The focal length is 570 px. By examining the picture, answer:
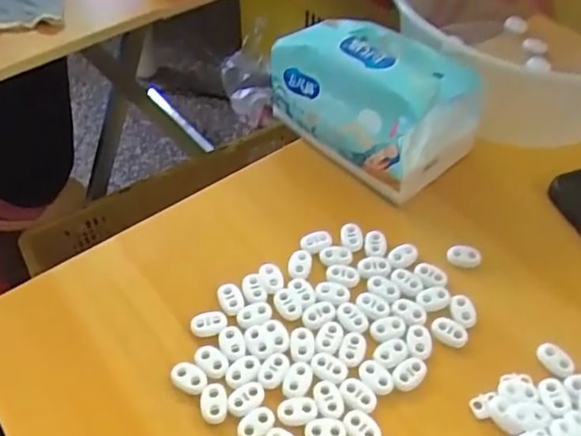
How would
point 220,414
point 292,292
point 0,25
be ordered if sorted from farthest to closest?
point 0,25 > point 292,292 > point 220,414

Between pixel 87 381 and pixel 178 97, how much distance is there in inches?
40.12

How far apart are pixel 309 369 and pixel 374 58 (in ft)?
0.709

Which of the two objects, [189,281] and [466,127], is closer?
[189,281]

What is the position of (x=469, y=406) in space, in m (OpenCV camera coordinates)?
(0.103, 0.108, 0.328)

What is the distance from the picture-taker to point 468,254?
38.7cm

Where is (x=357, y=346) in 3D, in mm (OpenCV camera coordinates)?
(41, 78, 345)

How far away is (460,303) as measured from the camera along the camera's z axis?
1.189ft

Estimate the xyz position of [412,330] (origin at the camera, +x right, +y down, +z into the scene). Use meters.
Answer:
(0.076, 0.069, 0.352)

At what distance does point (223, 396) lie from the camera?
1.069 feet

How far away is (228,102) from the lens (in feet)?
4.146

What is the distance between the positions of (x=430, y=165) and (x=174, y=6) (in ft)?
1.155

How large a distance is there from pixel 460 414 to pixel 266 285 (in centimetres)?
13.9

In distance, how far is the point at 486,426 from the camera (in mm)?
321

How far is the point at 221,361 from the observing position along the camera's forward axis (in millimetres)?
335

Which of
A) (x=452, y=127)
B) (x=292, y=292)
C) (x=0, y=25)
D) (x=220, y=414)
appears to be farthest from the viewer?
(x=0, y=25)

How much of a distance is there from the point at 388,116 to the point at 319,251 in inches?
4.14

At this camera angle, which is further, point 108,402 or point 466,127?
point 466,127

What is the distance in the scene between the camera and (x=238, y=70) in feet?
3.901

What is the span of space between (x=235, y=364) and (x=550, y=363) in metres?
0.188

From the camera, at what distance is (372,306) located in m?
0.362

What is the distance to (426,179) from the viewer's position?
422 millimetres

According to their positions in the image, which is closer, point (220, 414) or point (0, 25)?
point (220, 414)
